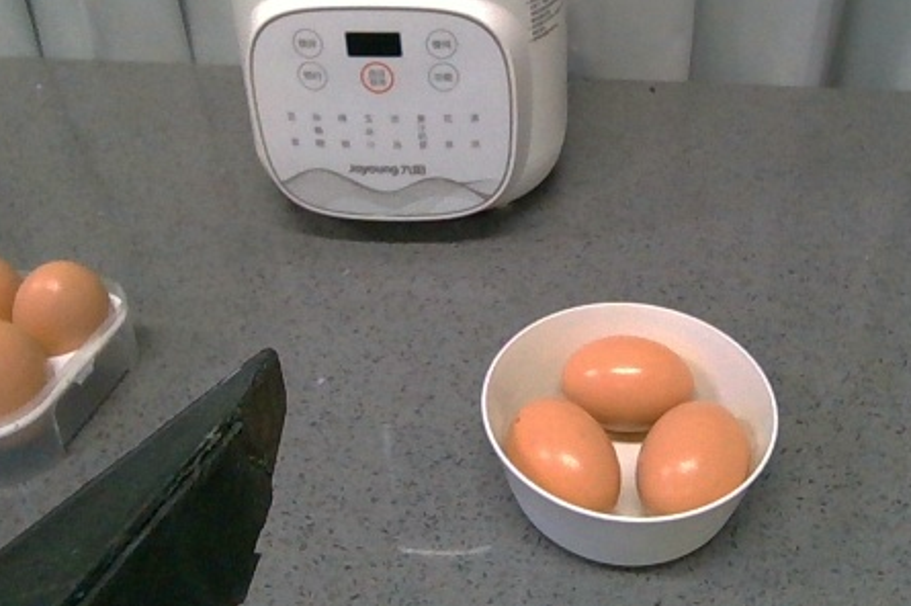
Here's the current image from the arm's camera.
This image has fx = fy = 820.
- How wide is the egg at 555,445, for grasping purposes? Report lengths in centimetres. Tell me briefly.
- From the image, the width of the egg at 555,445 is estimated at 3.3 centimetres.
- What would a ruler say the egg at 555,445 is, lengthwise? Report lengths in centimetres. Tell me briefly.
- At full length, the egg at 555,445 measures close to 4.8 centimetres.
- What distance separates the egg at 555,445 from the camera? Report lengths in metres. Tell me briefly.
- The z-distance from the camera to the egg at 555,445 is 0.313 metres.
